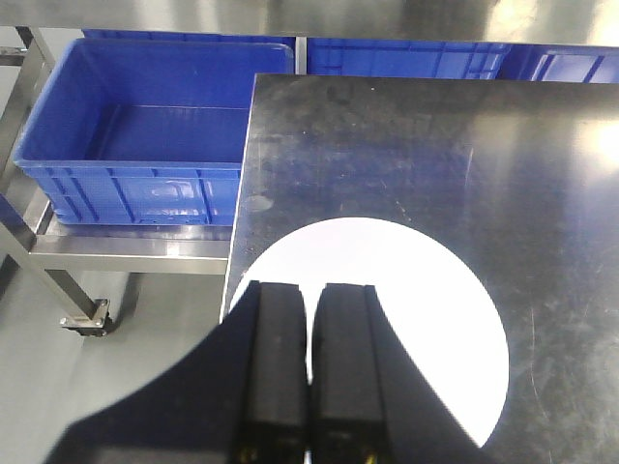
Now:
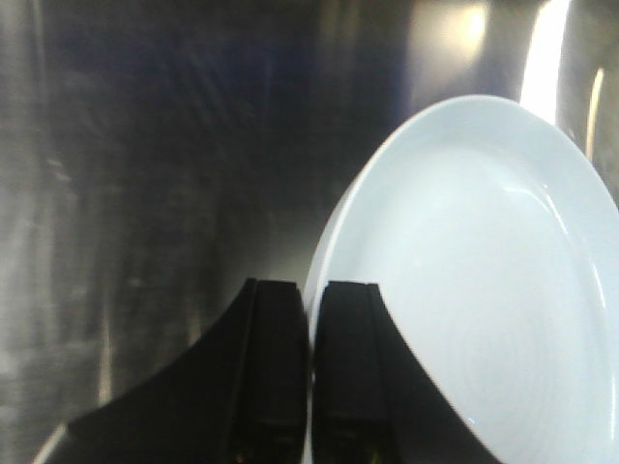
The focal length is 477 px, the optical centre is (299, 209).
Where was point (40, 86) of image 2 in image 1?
[385, 167]
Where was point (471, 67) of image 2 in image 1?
out of view
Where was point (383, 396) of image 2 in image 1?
on the gripper
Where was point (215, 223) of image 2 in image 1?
[489, 240]
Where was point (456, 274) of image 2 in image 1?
out of view
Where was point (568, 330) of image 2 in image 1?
out of view
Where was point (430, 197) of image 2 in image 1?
out of view
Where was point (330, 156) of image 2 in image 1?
[560, 207]
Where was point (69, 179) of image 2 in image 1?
[406, 212]
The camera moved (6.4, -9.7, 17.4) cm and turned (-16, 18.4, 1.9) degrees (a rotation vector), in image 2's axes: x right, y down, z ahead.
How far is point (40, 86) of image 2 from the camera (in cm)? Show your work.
Match in image 1: (385, 167)
Lens distortion: small
Without the rotation = (385, 167) rotated by (16, -18.4, -1.9) degrees = (226, 25)
Shift in x = 226 - 40 = 186 px
Pixels from centre = 226 - 299 = -73 px
Depth = (focal length × move right - pixels from centre × move ahead) / shift = (477 × 6.4 - (-73) × 17.4) / 186 = (3052.8 - (-1270.2)) / 186 = 4323 / 186 = 23.2 cm
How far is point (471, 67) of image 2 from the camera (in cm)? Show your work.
Match in image 1: out of view, so can't triangulate
Depth by eye ≈ 32.2 cm
